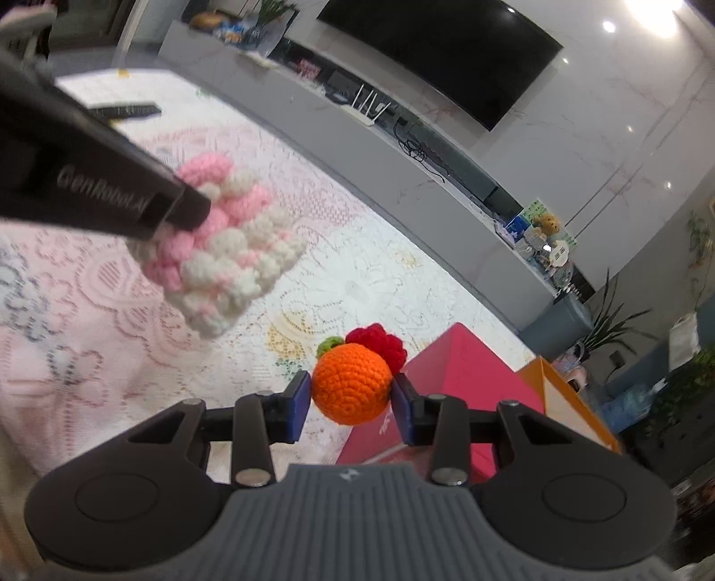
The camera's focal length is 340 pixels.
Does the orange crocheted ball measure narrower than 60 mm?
Yes
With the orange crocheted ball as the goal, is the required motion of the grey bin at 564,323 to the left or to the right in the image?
Left
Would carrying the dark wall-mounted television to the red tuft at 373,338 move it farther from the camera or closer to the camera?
Closer
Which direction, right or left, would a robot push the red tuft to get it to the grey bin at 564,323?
Right
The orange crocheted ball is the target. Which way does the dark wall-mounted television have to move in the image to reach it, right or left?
Left
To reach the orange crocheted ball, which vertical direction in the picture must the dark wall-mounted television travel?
Down
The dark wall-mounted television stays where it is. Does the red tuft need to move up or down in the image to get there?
Up
